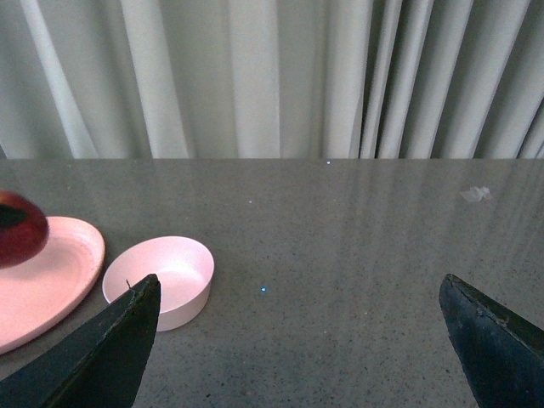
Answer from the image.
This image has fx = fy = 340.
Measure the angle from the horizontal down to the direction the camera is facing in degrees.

32

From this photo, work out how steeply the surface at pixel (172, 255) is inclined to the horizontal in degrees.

62

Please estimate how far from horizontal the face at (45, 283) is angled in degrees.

1

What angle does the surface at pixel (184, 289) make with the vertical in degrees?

88

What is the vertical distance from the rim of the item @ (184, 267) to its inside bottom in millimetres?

37

